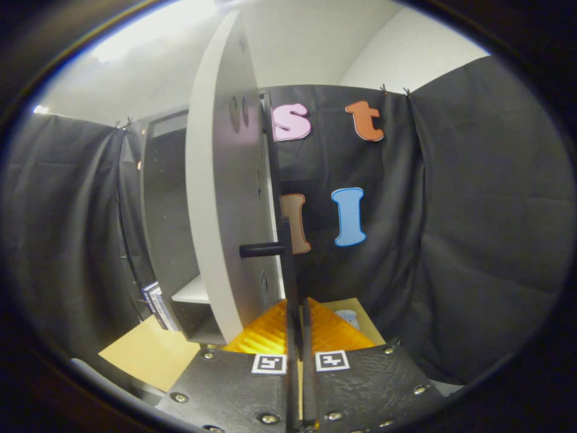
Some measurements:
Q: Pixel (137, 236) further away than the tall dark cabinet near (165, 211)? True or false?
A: true
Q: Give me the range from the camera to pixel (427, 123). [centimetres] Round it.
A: Looks like 78 centimetres.
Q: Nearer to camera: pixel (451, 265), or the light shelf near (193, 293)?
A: The light shelf near (193, 293) is closer.
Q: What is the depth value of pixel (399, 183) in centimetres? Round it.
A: 91 centimetres from the camera.
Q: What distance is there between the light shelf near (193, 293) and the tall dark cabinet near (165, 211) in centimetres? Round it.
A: Estimated: 32 centimetres.
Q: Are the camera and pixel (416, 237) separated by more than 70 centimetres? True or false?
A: true
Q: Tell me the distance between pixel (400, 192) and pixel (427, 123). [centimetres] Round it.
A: Around 51 centimetres.
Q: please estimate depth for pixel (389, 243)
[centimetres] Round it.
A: Pixel (389, 243) sits about 95 centimetres away.
